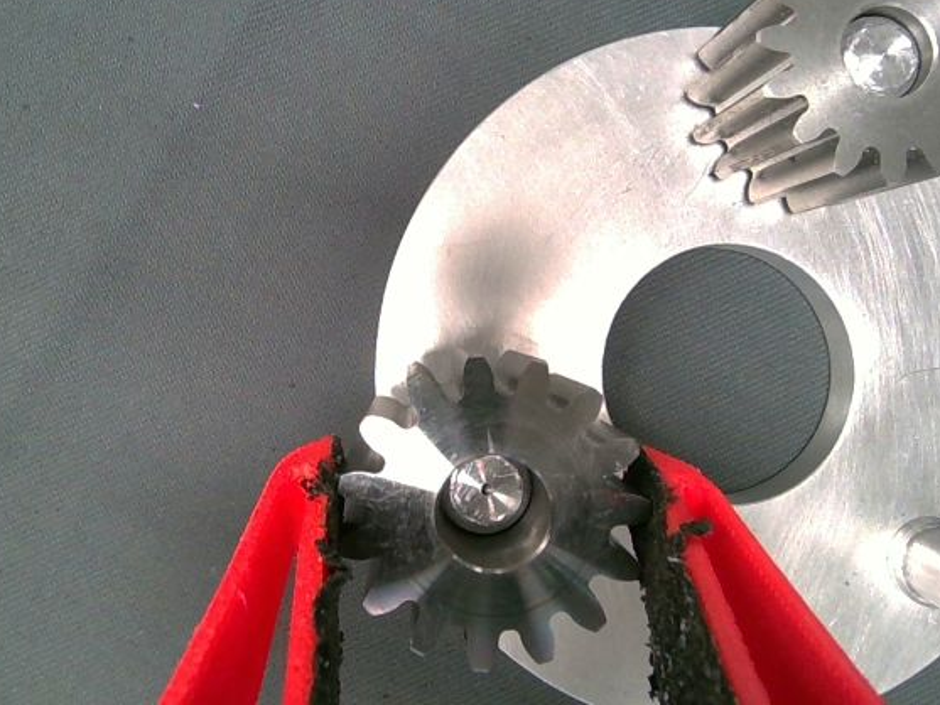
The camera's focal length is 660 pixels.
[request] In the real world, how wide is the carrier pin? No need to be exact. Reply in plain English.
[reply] To fit around the carrier pin, the fingers should spread 1 cm.
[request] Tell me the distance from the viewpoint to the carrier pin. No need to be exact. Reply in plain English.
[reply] Relative to the camera, the carrier pin sits at a depth of 8 cm.
